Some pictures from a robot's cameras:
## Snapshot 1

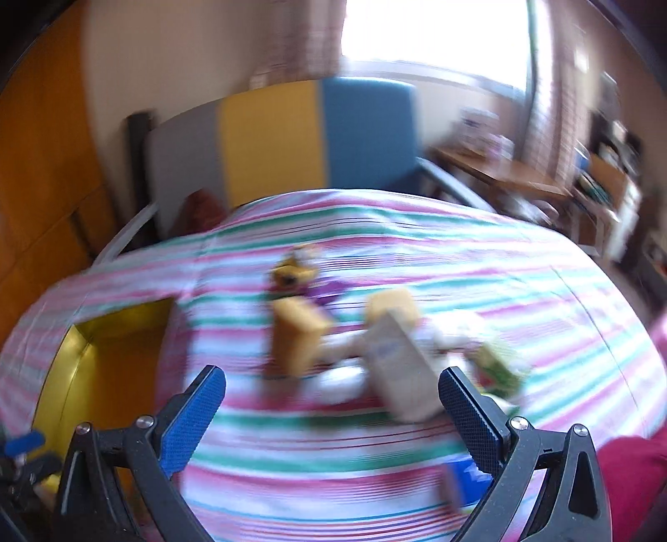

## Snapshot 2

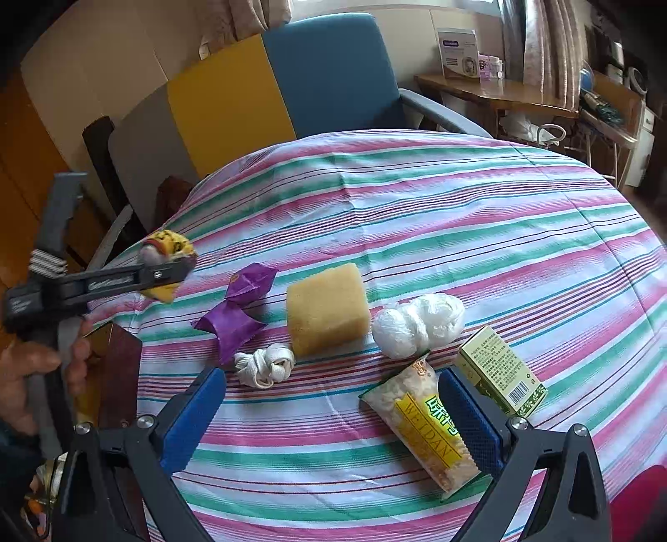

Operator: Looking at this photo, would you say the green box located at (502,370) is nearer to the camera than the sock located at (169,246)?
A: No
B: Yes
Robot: B
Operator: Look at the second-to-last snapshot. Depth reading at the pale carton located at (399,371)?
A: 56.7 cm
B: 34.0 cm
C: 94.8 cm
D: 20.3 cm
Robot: D
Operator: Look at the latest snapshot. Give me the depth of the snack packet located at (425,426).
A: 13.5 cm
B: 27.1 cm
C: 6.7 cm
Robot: A
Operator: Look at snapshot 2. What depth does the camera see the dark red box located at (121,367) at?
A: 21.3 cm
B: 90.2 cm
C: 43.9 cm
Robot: A
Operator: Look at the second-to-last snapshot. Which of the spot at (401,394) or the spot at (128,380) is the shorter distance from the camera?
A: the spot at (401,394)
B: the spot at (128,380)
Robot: A
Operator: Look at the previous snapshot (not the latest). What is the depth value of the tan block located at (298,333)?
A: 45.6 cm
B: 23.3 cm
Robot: B
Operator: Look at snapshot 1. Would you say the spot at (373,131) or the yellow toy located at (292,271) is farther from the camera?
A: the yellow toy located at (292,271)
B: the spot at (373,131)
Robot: B
